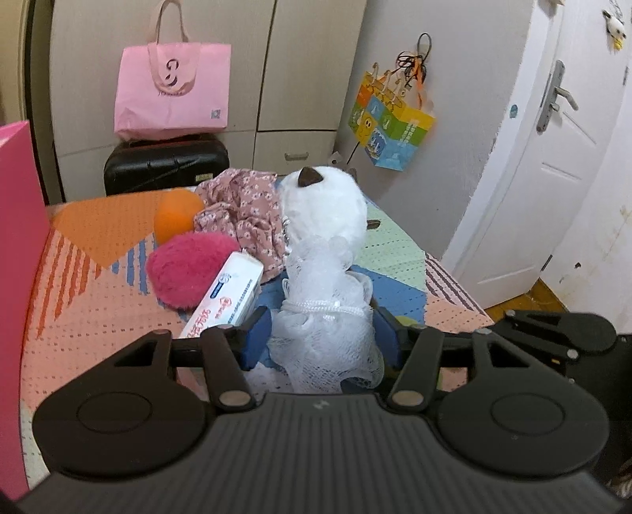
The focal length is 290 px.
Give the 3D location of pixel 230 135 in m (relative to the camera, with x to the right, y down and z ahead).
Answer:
(-0.293, -0.359, 0.898)

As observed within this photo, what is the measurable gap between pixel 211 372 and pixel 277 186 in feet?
0.588

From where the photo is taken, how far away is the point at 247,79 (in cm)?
80.2

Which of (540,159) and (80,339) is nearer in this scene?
(80,339)

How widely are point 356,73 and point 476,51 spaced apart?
0.526 metres

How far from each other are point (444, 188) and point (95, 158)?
1016 millimetres

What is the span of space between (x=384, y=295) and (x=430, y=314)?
4.1cm

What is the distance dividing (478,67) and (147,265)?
2.483 ft

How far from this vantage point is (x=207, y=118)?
26.58 inches

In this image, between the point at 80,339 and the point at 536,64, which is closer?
the point at 80,339

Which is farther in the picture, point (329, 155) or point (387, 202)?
point (329, 155)

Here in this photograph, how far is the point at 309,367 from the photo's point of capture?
4.85 inches

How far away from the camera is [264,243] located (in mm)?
196

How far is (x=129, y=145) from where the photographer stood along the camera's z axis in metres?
0.652

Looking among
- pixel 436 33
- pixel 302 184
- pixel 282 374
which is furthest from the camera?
pixel 436 33

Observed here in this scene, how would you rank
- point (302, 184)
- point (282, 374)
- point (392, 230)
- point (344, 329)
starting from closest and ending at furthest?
point (344, 329)
point (282, 374)
point (302, 184)
point (392, 230)

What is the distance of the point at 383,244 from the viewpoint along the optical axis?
0.924 feet

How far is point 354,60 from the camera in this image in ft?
3.142

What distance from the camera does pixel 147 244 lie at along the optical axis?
8.42 inches

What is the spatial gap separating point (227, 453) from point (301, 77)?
1.040 m

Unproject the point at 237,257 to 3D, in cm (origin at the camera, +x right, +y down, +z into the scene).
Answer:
(-4.8, 0.8, 16.7)

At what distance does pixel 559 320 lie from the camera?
5.29 inches

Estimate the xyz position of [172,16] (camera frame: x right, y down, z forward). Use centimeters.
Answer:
(-40.6, -62.9, 55.2)
